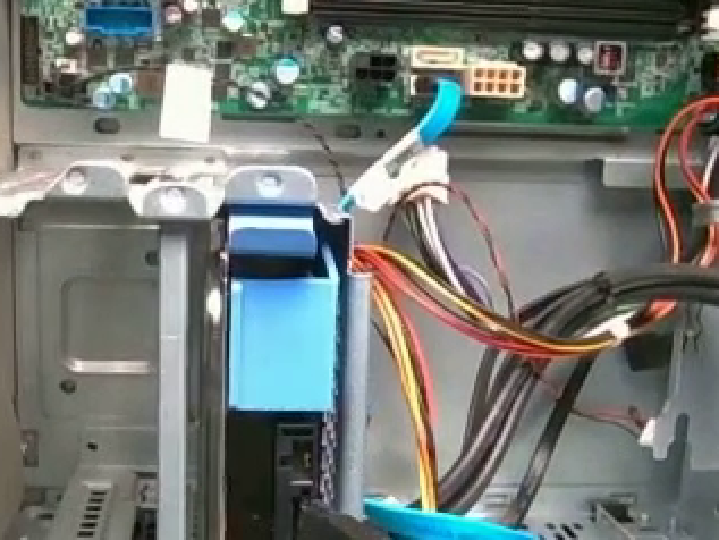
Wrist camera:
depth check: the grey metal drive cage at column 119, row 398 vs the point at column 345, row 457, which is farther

grey metal drive cage at column 119, row 398

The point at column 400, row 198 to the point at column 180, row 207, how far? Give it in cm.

15.9

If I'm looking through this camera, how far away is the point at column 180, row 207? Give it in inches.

6.5

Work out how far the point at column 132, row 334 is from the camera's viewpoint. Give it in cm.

32.5

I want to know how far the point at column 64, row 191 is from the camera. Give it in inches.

6.4

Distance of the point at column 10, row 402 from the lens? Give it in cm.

30.3

